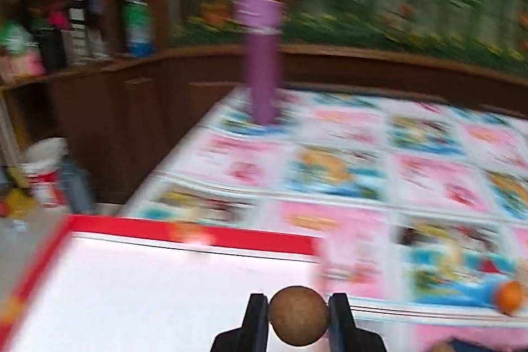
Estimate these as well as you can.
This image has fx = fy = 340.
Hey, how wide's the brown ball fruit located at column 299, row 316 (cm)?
1.9 centimeters
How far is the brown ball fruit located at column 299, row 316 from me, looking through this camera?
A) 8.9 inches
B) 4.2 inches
B)
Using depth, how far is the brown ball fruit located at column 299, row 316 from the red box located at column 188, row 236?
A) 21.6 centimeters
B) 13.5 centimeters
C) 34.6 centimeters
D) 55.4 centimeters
A)
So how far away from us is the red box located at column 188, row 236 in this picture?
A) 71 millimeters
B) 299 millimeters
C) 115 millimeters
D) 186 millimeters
B)
